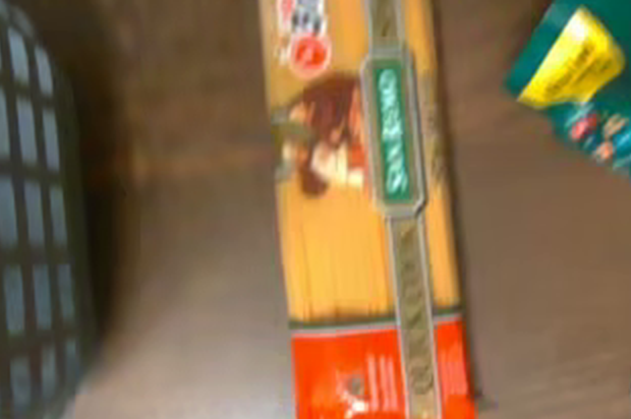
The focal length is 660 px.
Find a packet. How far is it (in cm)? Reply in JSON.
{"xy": [381, 375], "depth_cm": 31.5}
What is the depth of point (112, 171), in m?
0.36
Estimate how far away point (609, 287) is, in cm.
34.1
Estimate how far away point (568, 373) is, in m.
0.34
